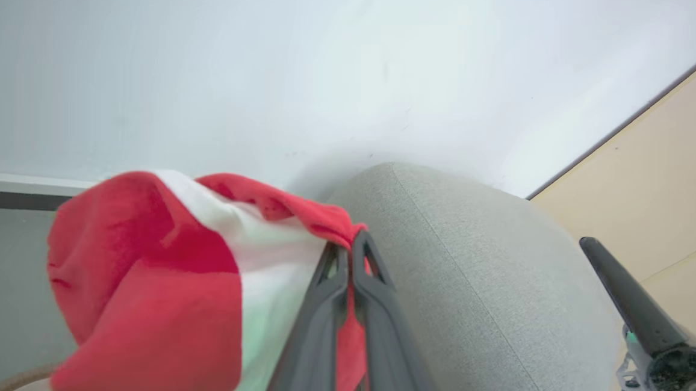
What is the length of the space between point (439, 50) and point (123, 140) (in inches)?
22.41

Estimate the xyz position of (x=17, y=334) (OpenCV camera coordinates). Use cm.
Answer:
(-42.0, 17.5, 33.1)

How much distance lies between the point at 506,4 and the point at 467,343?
604mm

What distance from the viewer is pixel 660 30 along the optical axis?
2.868ft

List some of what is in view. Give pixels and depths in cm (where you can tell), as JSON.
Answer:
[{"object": "clothing", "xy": [149, 276]}, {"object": "grey seat", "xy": [468, 257], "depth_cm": 45.5}]

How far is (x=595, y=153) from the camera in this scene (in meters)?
1.334

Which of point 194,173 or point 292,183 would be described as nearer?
point 194,173

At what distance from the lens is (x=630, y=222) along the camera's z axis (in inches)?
47.76

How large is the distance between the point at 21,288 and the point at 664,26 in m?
1.606

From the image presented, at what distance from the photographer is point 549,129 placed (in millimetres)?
1081

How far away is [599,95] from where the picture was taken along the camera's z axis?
3.413 ft

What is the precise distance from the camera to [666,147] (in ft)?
3.759

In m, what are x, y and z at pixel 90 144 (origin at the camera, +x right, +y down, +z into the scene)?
(-0.375, -0.076, 0.415)

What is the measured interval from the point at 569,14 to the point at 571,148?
2.977 ft

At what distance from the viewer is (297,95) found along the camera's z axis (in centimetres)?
51.8

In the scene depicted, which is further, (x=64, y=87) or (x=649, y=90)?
(x=649, y=90)

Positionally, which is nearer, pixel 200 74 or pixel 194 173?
pixel 200 74

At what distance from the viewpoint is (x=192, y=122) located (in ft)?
1.528
